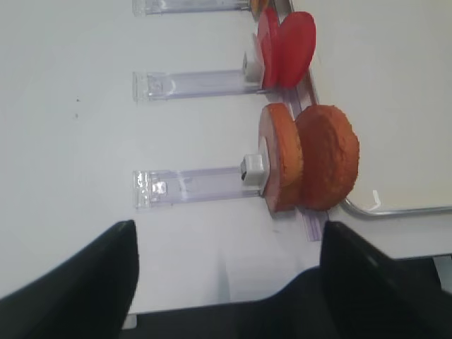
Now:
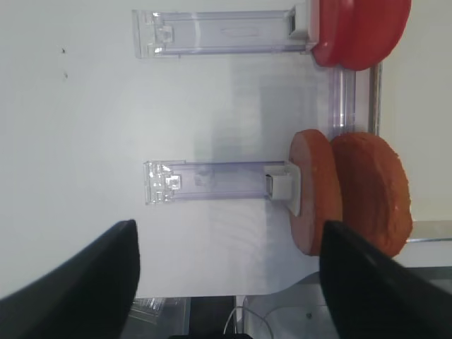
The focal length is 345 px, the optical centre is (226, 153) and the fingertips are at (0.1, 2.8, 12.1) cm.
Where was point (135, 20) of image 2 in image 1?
[134, 78]
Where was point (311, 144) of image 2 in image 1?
[273, 111]
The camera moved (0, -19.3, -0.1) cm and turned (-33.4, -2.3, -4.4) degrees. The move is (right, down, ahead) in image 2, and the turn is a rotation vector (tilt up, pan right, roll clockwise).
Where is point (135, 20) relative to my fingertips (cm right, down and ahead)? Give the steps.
Same point in image 1: (134, 78)
Lens distortion: small
Corrected for the turn = (134, 78) rotated by (33.4, 2.3, 4.4) degrees = (133, -208)
Shift in y = -208 − 20 = -228 px
Pixels from centre = -208 − 153 = -361 px
Depth = (focal length × move down − pixels from centre × move ahead) ÷ shift = (345 × (-19.3) − (-361) × (-0.1)) ÷ (-228) = (-6658.5 − 36.1) ÷ (-228) = -6694.6 ÷ (-228) = 29.4 cm
Right of the camera = (x − centre x) × depth ÷ focal length = (135 − 226) × 29.4 ÷ 345 = -7.8 cm
Down from the camera = (y − centre y) × depth ÷ focal length = (20 − 153) × 29.4 ÷ 345 = -11.3 cm
From the fingertips = (right, down, depth) − fingertips = (-7.8, -11.3, 29.4) − (0.1, 2.8, 12.1) = (-7.9, -14.1, 17.3) cm
If I closed now, would that point be between the fingertips? no
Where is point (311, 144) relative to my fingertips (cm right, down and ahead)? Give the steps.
Same point in image 1: (273, 111)
Lens distortion: small
Corrected for the turn = (273, 111) rotated by (33.4, 2.3, 4.4) degrees = (317, -135)
Shift in y = -135 − 144 = -279 px
Pixels from centre = -135 − 153 = -288 px
Depth = (focal length × move down − pixels from centre × move ahead) ÷ shift = (345 × (-19.3) − (-288) × (-0.1)) ÷ (-279) = (-6658.5 − 28.8) ÷ (-279) = -6687.3 ÷ (-279) = 24.0 cm
Right of the camera = (x − centre x) × depth ÷ focal length = (311 − 226) × 24.0 ÷ 345 = 5.9 cm
Down from the camera = (y − centre y) × depth ÷ focal length = (144 − 153) × 24.0 ÷ 345 = -0.6 cm
From the fingertips = (right, down, depth) − fingertips = (5.9, -0.6, 24.0) − (0.1, 2.8, 12.1) = (5.8, -3.4, 11.9) cm
If I closed now, would that point be between the fingertips? no
